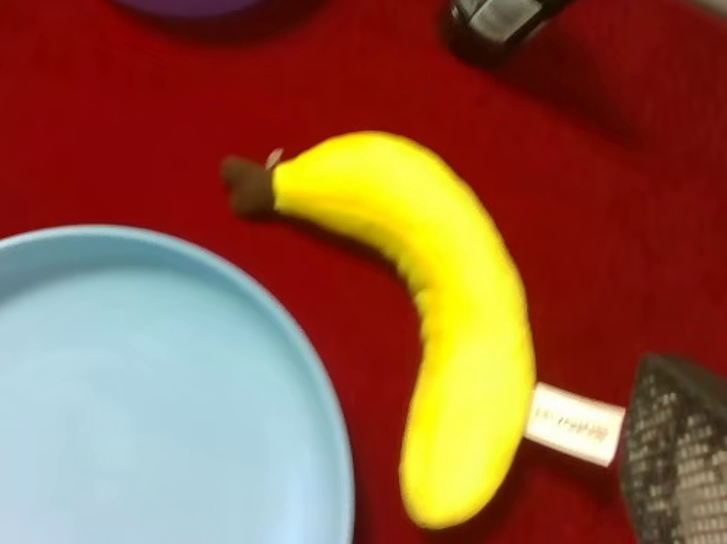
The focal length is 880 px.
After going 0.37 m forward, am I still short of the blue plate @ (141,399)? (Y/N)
N
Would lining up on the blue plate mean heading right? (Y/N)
N
